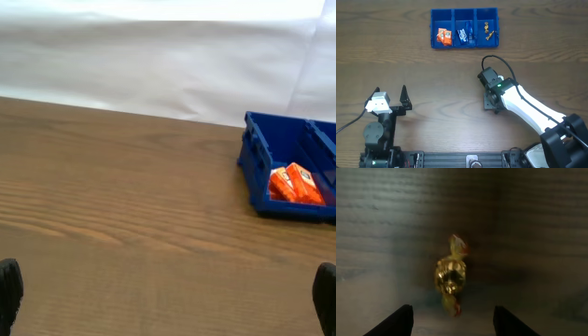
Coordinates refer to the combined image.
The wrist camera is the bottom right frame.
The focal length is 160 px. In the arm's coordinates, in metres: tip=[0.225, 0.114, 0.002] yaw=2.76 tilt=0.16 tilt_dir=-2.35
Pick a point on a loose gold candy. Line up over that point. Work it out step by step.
Loose gold candy: pixel (450, 278)
Going straight down, the gripper lands at: (455, 299)
Gap right in the image ≈ -0.004 m
Gap up in the image ≈ 0.018 m
Image right, in the arm's axes = (cos(yaw), sin(yaw)) = (cos(2.76), sin(2.76)) = (-0.928, 0.372)
Image up, in the arm's axes = (-sin(yaw), cos(yaw)) = (-0.372, -0.928)
Move = gap right * image right + gap up * image up = -0.004 * (-0.928, 0.372) + 0.018 * (-0.372, -0.928) = (-0.003, -0.018) m
Target = tip + move = (0.225, 0.114) + (-0.003, -0.018) = (0.222, 0.096) m
Distance to move = sqrt((-0.003)^2 + (-0.018)^2) = 0.018 m
Already lined up (within 0.02 m)? 0.018 < 0.02, so yes
